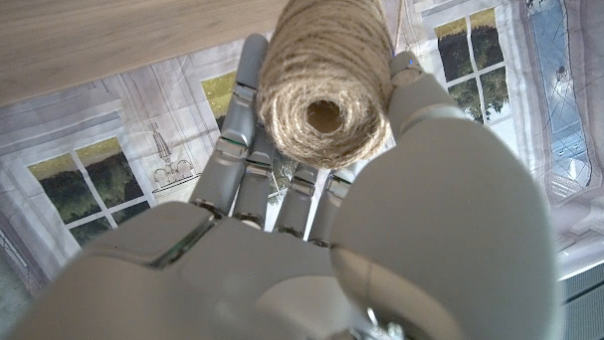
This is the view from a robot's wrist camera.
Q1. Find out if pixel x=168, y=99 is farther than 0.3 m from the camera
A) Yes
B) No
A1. A)

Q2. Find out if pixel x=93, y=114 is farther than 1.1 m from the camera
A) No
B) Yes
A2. A)

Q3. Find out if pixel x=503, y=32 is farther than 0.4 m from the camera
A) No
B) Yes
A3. B)

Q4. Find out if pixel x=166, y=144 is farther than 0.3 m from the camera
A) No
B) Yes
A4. B)

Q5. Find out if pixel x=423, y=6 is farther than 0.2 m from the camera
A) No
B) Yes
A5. B)

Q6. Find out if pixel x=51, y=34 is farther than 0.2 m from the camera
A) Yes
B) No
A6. A)

